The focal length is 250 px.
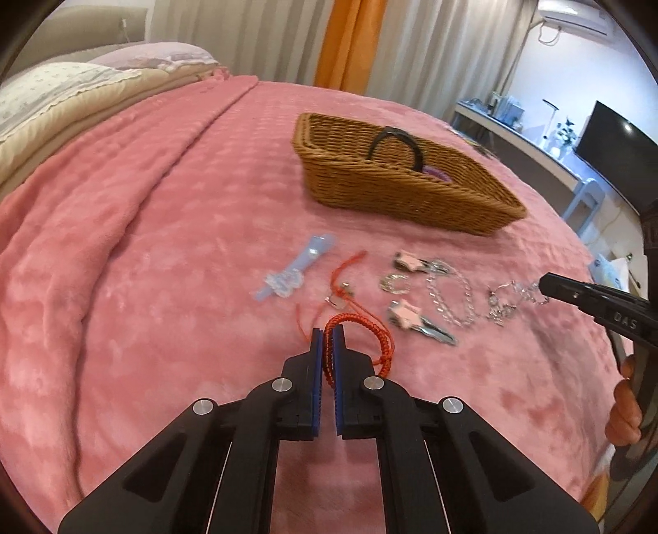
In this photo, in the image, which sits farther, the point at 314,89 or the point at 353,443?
the point at 314,89

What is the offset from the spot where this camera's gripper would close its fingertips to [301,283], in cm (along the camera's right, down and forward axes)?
(-1.8, -2.7, 3.9)

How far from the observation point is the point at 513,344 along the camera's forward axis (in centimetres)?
16.8

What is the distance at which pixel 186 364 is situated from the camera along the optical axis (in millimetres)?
113

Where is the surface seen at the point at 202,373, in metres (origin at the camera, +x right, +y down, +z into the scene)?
(-0.065, 0.053, 0.112)

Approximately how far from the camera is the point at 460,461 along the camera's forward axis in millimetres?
40

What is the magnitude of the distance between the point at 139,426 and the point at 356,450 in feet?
0.36

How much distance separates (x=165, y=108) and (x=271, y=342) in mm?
601

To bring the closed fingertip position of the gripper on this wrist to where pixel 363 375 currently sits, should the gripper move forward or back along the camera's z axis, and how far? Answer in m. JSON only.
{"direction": "back", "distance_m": 0.051}

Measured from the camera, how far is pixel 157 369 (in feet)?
0.34

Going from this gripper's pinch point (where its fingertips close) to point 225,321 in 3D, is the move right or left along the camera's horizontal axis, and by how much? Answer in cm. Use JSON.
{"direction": "left", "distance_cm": 6.0}

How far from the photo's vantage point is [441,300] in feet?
0.61

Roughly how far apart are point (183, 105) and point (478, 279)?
0.67m

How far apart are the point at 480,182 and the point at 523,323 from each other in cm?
23.0

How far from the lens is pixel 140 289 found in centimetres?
13.4

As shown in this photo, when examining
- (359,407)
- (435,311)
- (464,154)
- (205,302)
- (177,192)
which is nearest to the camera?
(359,407)

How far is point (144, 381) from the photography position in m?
0.10

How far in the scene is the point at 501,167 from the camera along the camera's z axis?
74.3cm

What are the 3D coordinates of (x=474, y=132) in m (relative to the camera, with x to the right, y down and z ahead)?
(1.431, -1.369, 1.890)

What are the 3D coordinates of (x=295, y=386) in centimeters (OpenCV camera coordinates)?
(-1.0, 3.6, 7.3)

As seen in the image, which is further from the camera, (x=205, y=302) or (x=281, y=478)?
(x=205, y=302)

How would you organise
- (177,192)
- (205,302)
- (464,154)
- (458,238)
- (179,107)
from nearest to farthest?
1. (205,302)
2. (177,192)
3. (458,238)
4. (464,154)
5. (179,107)

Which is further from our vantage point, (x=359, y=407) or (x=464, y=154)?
(x=464, y=154)

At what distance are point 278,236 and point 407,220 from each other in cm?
14.2

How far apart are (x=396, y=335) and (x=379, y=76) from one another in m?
2.14

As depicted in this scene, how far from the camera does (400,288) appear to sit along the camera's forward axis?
187mm

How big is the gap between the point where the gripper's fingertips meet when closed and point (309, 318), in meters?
0.03
